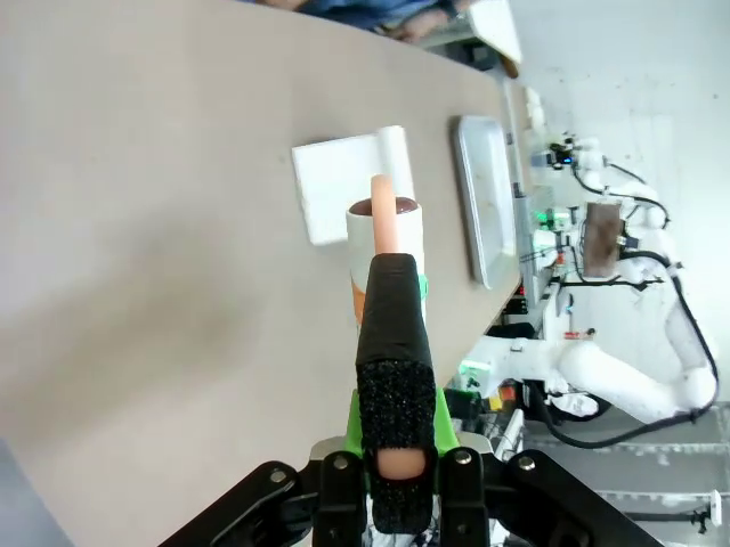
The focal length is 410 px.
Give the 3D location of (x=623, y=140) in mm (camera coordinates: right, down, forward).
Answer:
(2148, -1160, 2845)

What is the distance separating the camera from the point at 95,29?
21.8cm

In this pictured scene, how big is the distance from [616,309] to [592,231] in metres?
3.13

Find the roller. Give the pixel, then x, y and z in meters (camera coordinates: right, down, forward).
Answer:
[386,218], at (0.009, -0.028, 0.184)

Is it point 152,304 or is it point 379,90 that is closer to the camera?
point 152,304

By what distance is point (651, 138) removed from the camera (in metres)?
2.70

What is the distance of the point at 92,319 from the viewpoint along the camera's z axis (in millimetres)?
242

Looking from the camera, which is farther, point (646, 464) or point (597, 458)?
point (597, 458)

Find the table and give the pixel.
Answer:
(160, 285)

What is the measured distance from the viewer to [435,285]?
677 millimetres

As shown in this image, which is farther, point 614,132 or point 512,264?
point 614,132

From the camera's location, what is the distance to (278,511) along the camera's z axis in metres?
0.09

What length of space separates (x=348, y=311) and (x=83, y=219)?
0.31m

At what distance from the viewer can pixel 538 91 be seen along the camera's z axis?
10.104 feet

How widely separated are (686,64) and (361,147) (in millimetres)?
3604

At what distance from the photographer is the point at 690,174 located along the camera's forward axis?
2.60 meters

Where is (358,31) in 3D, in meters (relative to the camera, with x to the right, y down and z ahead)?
(-0.008, -0.336, 0.490)

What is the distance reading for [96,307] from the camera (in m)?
0.24

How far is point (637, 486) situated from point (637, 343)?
1.35 meters
